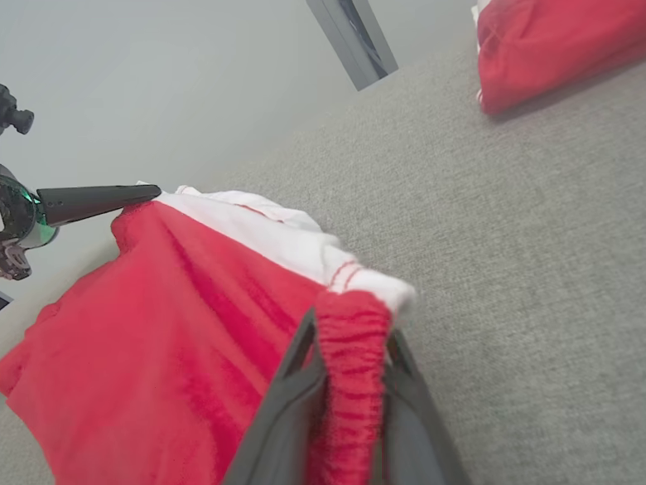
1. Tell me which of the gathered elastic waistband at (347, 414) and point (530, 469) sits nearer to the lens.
The gathered elastic waistband at (347, 414) is in front.
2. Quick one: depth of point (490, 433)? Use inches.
4.0 inches or so.
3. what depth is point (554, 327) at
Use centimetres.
Estimated at 10.8 centimetres.
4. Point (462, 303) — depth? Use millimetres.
The depth is 128 millimetres.
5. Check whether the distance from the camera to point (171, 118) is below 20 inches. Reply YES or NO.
NO
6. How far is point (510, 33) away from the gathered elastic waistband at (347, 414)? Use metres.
approx 0.175 metres
